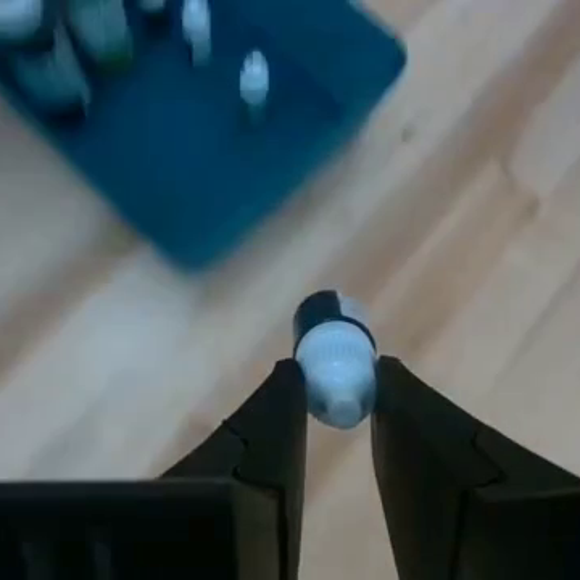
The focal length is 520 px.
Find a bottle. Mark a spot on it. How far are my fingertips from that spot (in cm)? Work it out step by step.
Where the fingertips would meet: pixel (343, 386), depth ≈ 11.0 cm
Bottle: pixel (21, 24), depth ≈ 25.3 cm
Ahead = object depth − fingertip depth = 25.3 − 11.0 = 14.3 cm
Right of the fingertips ≈ -14.4 cm
Down from the fingertips ≈ -15.1 cm
Distance = √(ahead² + right² + down²) = √(14.3² + (-14.4)² + (-15.1)²) = 25.3 cm
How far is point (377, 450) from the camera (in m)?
0.09
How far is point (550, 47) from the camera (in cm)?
39.4
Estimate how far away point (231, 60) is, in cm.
35.8
